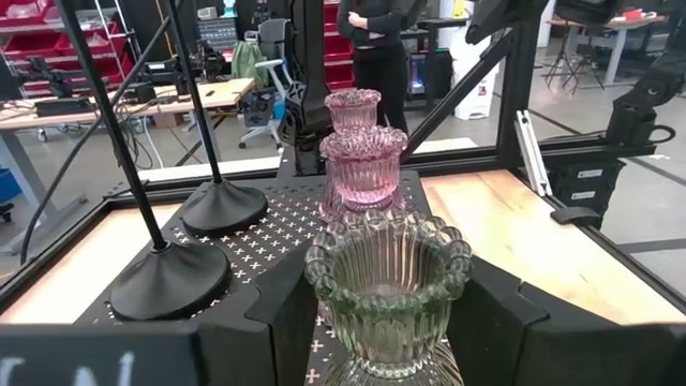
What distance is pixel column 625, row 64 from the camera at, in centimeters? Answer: 423.1 cm
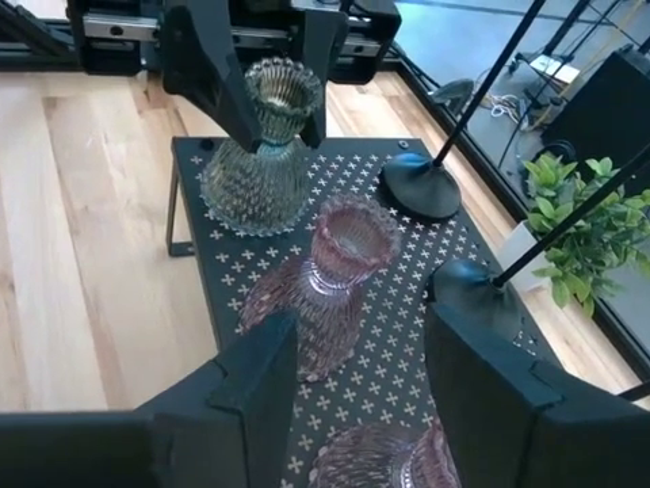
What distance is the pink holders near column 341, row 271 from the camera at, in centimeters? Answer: 18.1 cm
